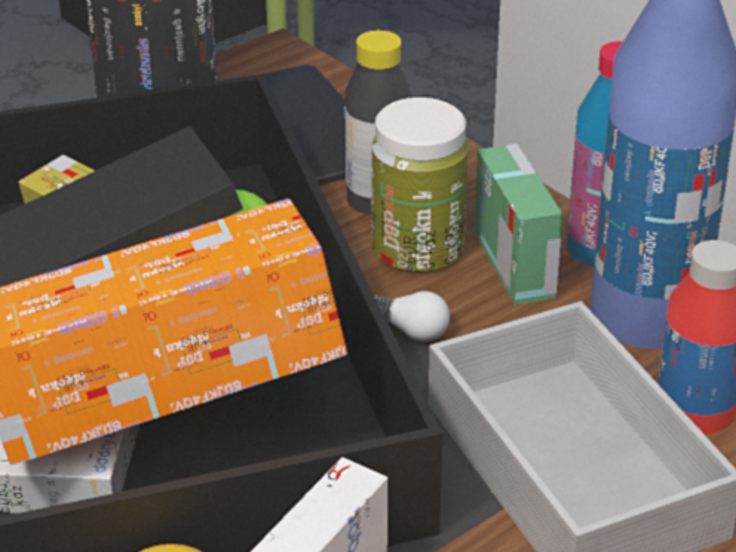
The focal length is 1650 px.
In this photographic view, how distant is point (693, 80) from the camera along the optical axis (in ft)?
3.077

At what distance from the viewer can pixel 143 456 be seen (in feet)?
3.172

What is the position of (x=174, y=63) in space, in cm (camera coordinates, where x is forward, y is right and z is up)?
(116.1, -13.6, 14.9)

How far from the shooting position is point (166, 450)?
3.185 ft

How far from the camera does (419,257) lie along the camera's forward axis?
110.1 centimetres

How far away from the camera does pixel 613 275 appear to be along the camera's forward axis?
1.033 m

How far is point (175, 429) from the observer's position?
3.233ft

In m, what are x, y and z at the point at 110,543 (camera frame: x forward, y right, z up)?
(0.850, -0.131, -0.136)

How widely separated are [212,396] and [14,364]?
0.353ft

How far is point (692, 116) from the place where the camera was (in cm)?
94.8

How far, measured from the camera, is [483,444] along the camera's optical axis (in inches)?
37.05

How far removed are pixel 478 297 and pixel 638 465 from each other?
0.186 meters

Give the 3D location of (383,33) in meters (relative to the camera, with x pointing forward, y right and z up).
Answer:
(1.123, 0.011, 0.165)

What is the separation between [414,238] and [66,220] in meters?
0.230

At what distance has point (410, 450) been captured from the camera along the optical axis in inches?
34.43
